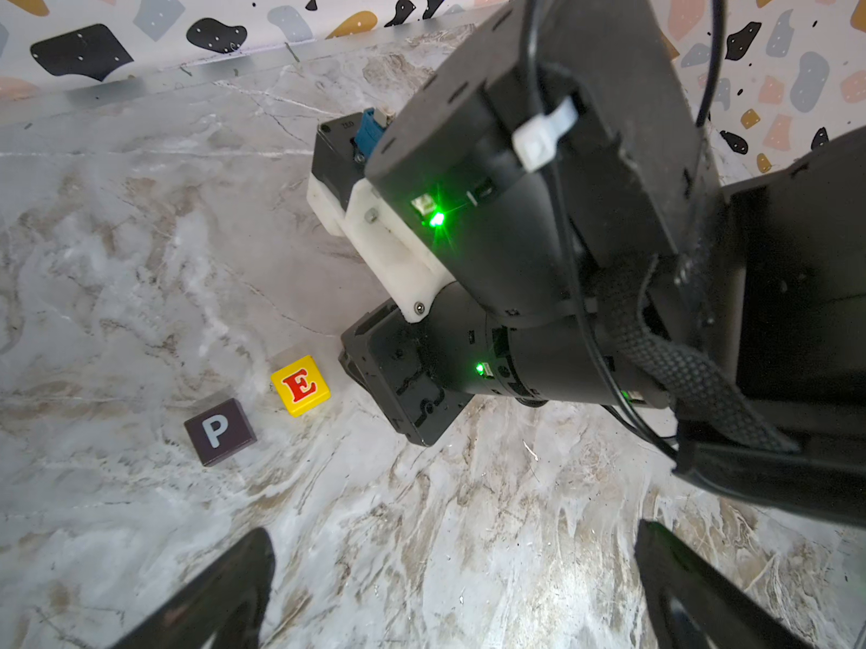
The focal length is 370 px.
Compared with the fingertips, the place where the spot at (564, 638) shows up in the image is lower.
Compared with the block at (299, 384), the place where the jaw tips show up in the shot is lower.
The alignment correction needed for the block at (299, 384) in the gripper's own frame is 10.5 centimeters to the left and 4.8 centimeters down.
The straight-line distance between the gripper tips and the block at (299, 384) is 18.3 centimeters.
